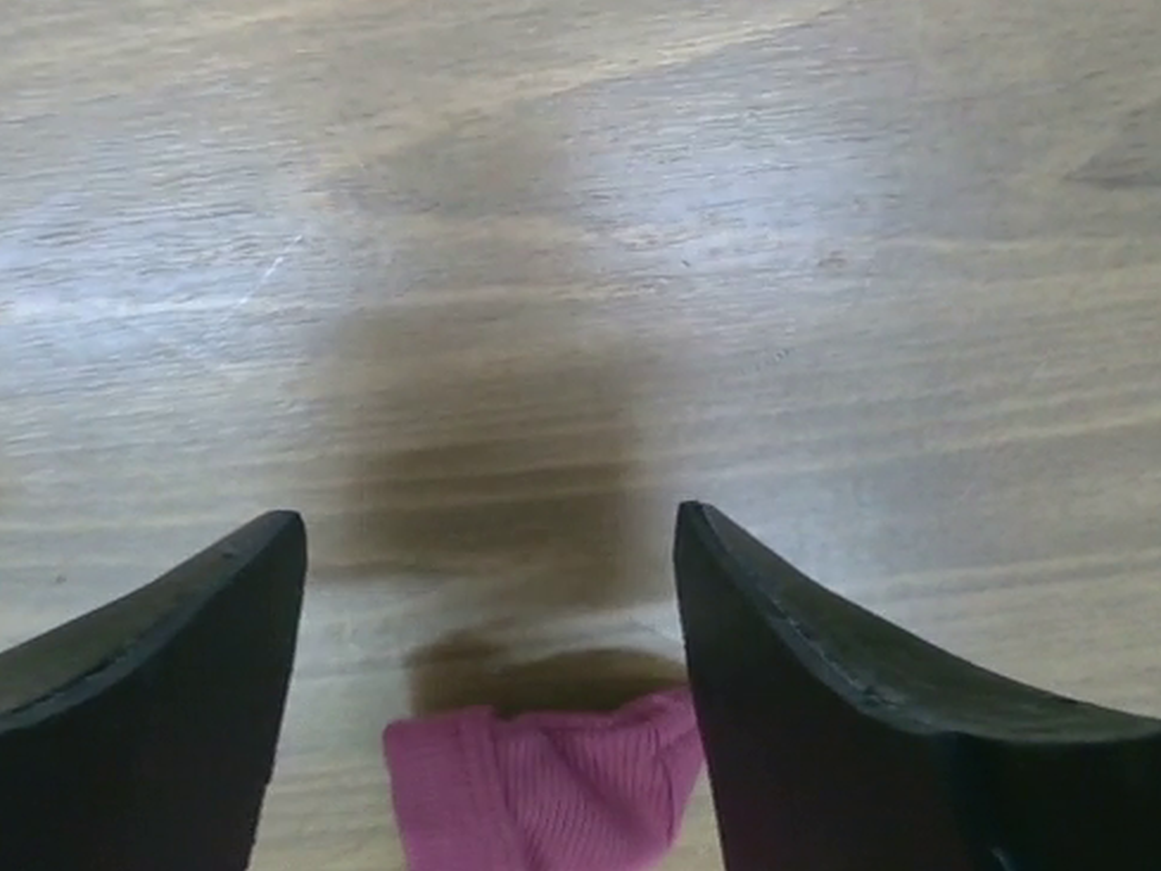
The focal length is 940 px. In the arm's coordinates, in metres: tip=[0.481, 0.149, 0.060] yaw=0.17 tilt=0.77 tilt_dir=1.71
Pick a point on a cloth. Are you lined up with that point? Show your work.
Cloth: at (533, 817)
Spot straight below the gripper: (488, 496)
Gap right in the image ≈ 0.008 m
Gap up in the image ≈ -0.056 m
Image right, in the arm's axes = (cos(yaw), sin(yaw)) = (cos(0.17), sin(0.17)) = (0.986, 0.169)
Image up, in the arm's axes = (-sin(yaw), cos(yaw)) = (-0.169, 0.986)
Move = gap right × image right + gap up × image up = 0.008 × (0.986, 0.169) + (-0.056) × (-0.169, 0.986) = (0.017, -0.054) m
Target = tip + move = (0.481, 0.149) + (0.017, -0.054) = (0.498, 0.095) m
Distance to move = √(0.017² + (-0.054)²) = 0.057 m
Lined up (within 0.02 m)? 0.057 ≥ 0.02, so no
